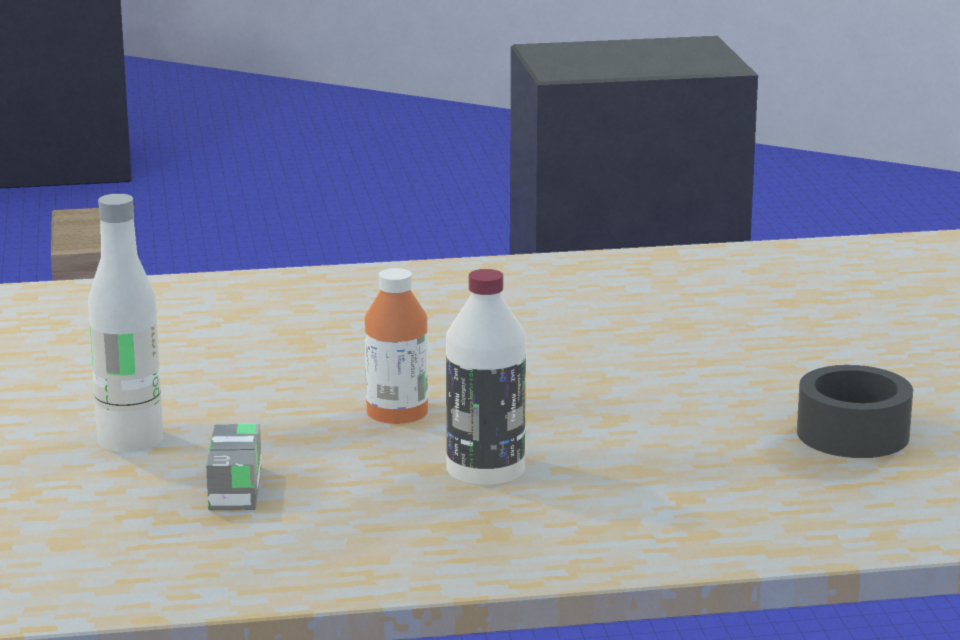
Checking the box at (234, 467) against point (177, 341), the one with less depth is the box at (234, 467).
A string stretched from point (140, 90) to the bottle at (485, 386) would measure 12 ft.
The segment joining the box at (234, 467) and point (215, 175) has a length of 10 ft.
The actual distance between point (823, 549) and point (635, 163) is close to 5 ft.
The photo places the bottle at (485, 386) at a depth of 6 ft.
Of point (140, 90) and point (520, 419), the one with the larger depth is point (140, 90).
